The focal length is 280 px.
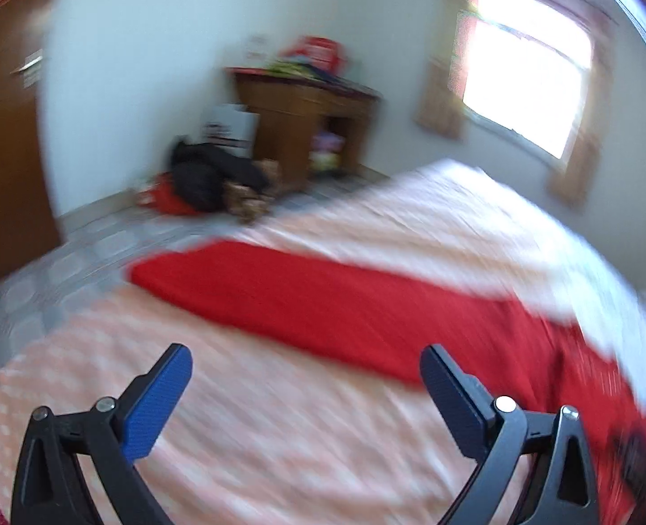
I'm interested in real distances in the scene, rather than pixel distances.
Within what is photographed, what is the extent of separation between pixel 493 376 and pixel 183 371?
222mm

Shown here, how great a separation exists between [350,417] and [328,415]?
1.3 centimetres

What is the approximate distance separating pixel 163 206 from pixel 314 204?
897mm

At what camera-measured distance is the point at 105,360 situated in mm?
118

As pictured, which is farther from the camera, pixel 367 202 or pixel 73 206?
pixel 73 206

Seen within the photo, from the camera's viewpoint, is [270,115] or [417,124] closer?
[270,115]

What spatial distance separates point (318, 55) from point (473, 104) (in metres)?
1.232

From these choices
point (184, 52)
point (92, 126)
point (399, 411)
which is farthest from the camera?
point (184, 52)

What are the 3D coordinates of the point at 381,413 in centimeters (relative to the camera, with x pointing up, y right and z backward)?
(-9.3, 3.8, -14.8)

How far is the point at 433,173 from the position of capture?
0.796 meters

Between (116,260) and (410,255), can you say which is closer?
(410,255)

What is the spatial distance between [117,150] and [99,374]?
4.890 feet

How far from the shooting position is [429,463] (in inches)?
4.90

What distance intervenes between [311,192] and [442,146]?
1.124 m

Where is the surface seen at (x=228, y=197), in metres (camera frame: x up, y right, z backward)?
(0.339, -0.489, -1.330)

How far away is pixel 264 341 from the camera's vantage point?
17.1 centimetres

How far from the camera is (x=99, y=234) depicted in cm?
101.6

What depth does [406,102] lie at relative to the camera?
1866 mm

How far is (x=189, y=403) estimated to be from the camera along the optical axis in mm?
123

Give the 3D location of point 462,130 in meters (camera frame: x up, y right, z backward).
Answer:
(0.990, 1.065, -1.688)

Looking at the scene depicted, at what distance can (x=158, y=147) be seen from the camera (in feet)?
4.100

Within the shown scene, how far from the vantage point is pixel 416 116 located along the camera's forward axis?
5.972 feet

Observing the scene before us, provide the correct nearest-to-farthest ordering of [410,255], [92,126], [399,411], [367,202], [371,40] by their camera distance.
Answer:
[399,411]
[410,255]
[367,202]
[92,126]
[371,40]
